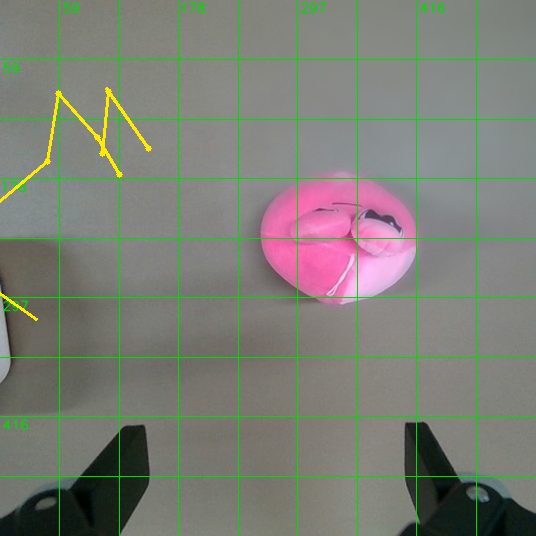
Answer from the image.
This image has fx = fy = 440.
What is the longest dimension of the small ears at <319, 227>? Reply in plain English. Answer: The longest visible dimension of the small ears at <319, 227> is 63 mm.
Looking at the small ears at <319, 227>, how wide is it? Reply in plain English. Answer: The small ears at <319, 227> measures 35 mm across.
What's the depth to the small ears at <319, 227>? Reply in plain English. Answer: The small ears at <319, 227> appears at a camera distance of 429 mm.
